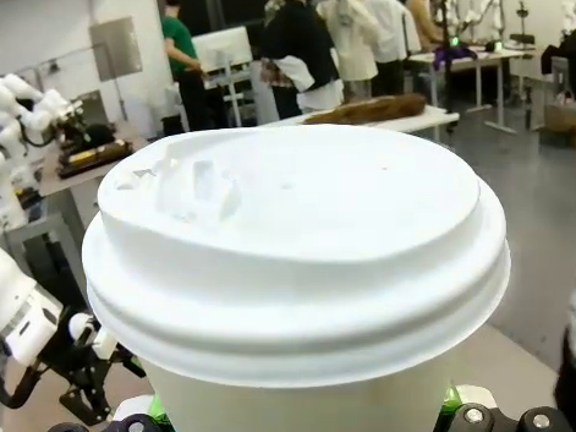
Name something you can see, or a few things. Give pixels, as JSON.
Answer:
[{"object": "domed white plastic lid", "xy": [291, 231]}]

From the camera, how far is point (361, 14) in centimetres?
310.7

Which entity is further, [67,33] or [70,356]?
[67,33]

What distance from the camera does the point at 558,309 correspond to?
1.959 meters

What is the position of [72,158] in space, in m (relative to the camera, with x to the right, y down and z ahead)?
(-1.075, -0.299, 2.046)

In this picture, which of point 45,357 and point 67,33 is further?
point 67,33

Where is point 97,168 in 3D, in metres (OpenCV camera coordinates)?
(-0.881, -0.229, 1.930)

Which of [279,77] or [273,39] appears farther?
[279,77]

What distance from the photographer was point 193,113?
4.348m

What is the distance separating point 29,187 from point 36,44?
3489mm

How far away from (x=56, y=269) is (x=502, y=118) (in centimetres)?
463.5

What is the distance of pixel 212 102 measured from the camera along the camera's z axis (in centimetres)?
462.9

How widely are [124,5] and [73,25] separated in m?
0.717

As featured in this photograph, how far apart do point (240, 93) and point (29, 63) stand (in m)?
2.766

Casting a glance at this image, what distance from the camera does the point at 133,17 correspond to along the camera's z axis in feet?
17.417

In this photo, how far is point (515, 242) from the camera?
2559mm

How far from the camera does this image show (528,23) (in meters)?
4.896

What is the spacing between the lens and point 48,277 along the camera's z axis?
258.0cm
